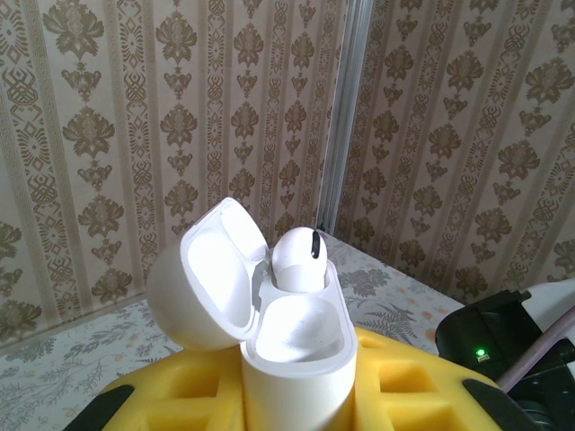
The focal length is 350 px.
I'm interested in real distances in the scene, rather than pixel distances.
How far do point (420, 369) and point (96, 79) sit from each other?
560 mm

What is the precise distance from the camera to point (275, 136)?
764 millimetres

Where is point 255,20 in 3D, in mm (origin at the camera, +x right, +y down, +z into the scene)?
(-63, -352, 625)

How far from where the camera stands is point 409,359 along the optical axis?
69 millimetres

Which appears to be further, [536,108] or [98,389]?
[536,108]

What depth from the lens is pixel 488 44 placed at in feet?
2.06

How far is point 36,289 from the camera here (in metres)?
0.53

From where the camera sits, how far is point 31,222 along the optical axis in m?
0.49

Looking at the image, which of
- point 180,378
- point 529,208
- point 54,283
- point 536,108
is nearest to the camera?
point 180,378

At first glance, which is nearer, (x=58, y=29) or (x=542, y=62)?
(x=58, y=29)

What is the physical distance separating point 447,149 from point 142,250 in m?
0.63

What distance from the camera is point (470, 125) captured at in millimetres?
679

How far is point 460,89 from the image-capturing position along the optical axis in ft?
2.22

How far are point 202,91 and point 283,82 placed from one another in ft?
0.63

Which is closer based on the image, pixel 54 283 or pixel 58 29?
pixel 58 29

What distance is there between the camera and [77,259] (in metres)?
0.56

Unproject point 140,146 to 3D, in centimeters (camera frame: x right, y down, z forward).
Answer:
(-24.3, -11.2, 56.5)

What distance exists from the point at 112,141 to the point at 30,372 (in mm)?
342

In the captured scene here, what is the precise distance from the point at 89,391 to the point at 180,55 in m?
0.51

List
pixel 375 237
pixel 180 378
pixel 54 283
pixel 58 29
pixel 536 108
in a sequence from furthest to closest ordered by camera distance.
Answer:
pixel 375 237 → pixel 536 108 → pixel 54 283 → pixel 58 29 → pixel 180 378

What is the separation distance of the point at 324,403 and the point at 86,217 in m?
0.59

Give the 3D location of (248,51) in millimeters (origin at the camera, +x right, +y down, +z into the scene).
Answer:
(-77, -302, 638)

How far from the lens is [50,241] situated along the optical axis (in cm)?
52.0
